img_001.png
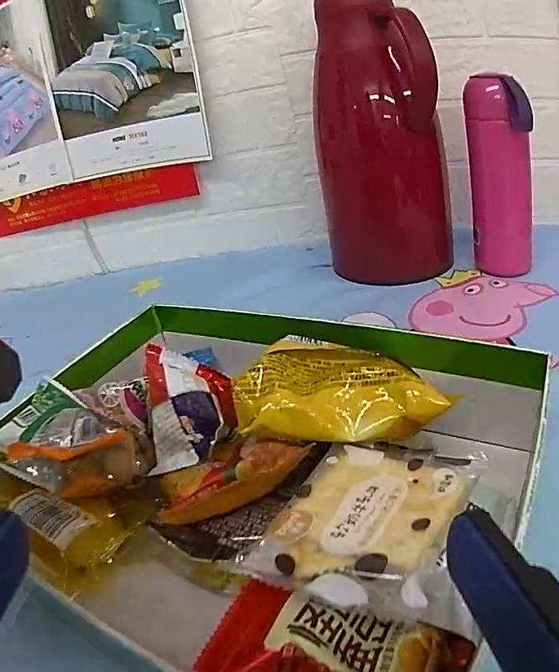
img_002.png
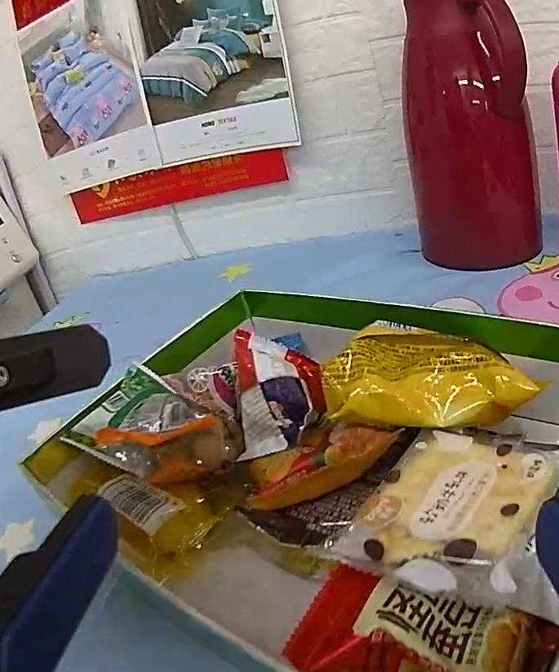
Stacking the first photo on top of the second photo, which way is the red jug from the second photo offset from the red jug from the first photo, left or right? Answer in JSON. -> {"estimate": "right"}
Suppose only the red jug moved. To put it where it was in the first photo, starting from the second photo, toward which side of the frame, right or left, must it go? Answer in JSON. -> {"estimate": "left"}
